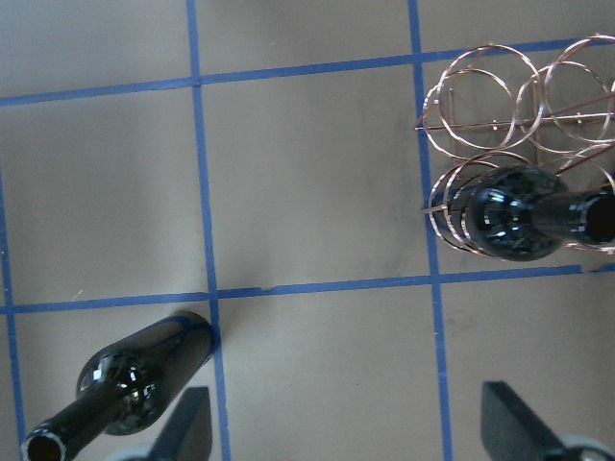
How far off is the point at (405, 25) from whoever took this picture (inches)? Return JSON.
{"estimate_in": 18.8}
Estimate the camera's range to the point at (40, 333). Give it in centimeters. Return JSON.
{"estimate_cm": 51.0}
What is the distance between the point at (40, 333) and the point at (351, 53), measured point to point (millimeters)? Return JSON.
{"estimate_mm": 473}
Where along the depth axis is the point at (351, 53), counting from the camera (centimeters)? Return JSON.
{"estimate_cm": 48.1}
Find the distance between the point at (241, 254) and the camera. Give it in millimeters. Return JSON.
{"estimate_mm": 494}
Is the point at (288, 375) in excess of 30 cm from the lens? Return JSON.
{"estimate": true}
